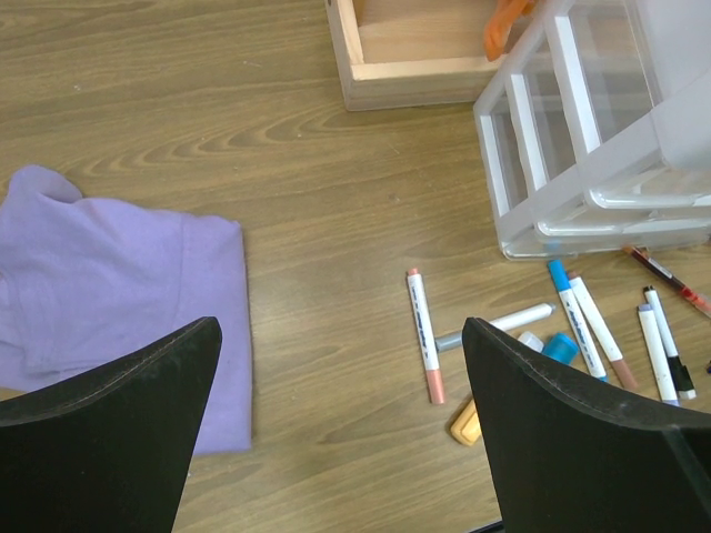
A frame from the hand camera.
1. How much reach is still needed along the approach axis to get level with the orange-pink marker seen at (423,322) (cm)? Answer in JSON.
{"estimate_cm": 13.5}
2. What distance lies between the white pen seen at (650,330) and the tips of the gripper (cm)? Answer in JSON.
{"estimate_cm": 40.1}
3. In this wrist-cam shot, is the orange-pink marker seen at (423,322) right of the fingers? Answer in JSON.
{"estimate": true}
